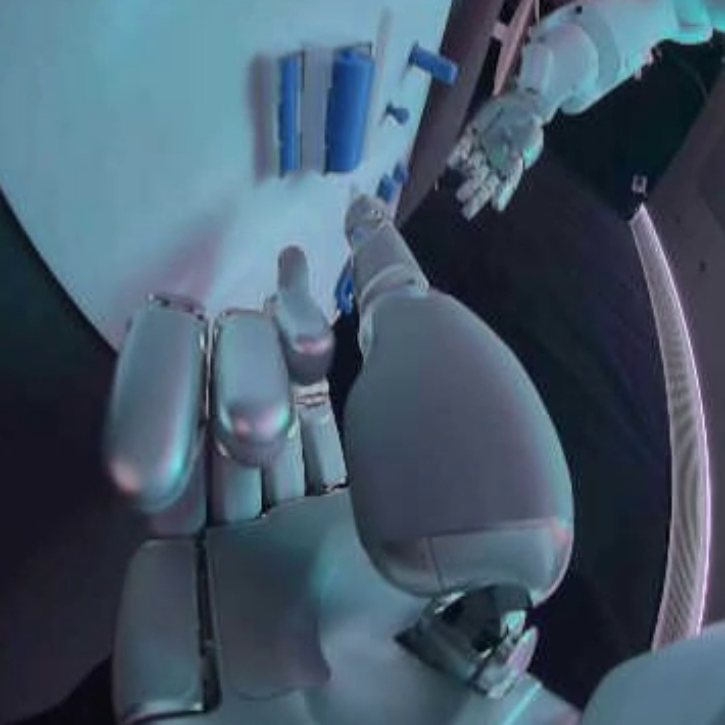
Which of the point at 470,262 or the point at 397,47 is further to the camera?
the point at 470,262

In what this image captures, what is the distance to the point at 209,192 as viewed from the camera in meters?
0.11

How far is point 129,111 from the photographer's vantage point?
58 mm

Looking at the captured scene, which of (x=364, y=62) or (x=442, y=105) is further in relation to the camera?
(x=442, y=105)

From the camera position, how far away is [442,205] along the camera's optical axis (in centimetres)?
111.3

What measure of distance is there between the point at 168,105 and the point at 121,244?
0.161 feet

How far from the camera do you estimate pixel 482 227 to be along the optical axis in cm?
115.0

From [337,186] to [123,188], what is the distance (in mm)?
178

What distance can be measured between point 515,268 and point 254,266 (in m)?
1.25

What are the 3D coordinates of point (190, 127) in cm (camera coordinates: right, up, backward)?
(-7.1, 7.7, -8.4)

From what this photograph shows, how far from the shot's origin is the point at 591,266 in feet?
4.62

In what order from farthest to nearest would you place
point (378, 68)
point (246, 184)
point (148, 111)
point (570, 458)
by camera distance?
1. point (570, 458)
2. point (378, 68)
3. point (246, 184)
4. point (148, 111)

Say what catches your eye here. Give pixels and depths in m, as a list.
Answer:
- cylinder [352,107]: 0.130 m

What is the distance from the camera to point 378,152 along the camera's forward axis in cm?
24.7

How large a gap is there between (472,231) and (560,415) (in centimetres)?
71.7

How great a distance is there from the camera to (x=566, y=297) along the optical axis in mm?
1189

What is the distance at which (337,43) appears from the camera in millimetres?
123

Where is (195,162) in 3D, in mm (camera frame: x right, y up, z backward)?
(-74, 70, -96)
